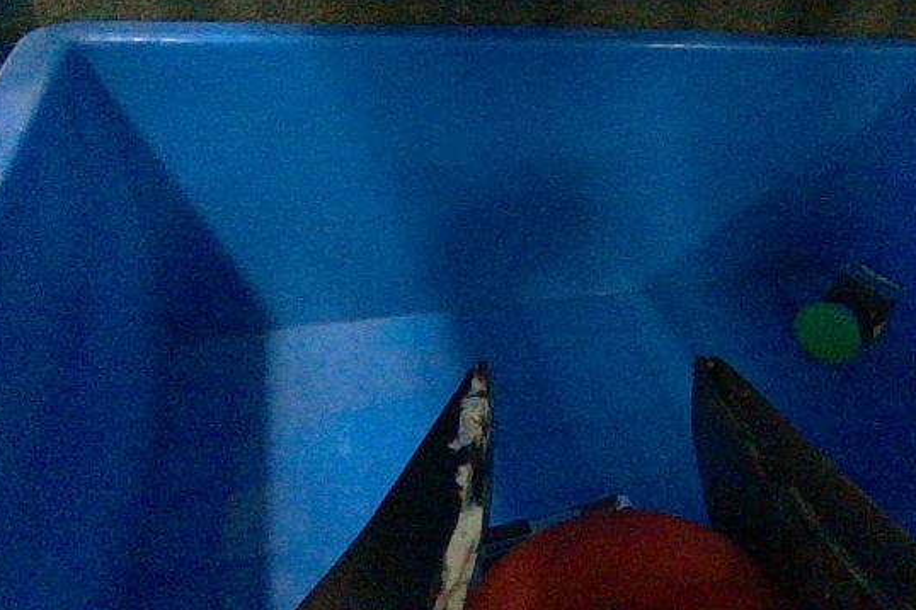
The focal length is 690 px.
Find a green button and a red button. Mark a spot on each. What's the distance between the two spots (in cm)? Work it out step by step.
Green button: at (828, 329), depth ≈ 40.2 cm
Red button: at (615, 575), depth ≈ 6.9 cm
Difference across the image ≈ 16.5 cm
Depth difference = 40.2 - 6.9 = 33.3 cm
Total distance = sqrt(difference across the image^2 + depth difference^2) = sqrt(16.5^2 + 33.3^2) = 37.2 cm
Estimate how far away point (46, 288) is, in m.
0.206
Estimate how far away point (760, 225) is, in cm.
43.1
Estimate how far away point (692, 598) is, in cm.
6.8
